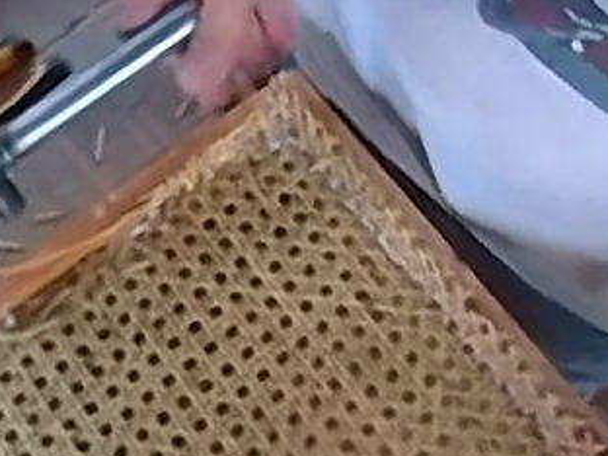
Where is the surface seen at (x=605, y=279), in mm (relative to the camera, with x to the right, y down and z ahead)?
(168, 29, 611)

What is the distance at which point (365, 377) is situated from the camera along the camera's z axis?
573mm

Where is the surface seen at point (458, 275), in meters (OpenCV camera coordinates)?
(0.081, 0.025, 0.575)

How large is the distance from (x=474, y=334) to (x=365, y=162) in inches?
4.36

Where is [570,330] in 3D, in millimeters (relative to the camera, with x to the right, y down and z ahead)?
(187, 72, 771)

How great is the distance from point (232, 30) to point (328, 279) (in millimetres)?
142

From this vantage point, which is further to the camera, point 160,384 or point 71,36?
point 71,36

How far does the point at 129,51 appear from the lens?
567mm

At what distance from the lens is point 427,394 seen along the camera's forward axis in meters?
0.57

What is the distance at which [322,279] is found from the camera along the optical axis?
59.3cm

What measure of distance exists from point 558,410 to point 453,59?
8.24 inches

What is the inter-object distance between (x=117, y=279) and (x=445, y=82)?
0.785 feet

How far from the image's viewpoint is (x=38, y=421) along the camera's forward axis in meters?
0.58

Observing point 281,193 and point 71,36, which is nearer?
point 281,193

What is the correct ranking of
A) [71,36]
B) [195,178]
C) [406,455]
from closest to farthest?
[406,455] → [195,178] → [71,36]

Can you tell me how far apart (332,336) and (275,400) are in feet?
0.15

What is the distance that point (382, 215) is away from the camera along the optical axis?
590mm

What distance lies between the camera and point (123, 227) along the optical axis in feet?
1.98

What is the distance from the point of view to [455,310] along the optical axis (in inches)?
22.64

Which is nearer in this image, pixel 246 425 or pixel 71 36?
pixel 246 425

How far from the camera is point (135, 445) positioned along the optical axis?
22.44 inches

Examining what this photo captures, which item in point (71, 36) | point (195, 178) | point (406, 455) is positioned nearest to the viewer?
point (406, 455)

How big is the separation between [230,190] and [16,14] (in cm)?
24.9
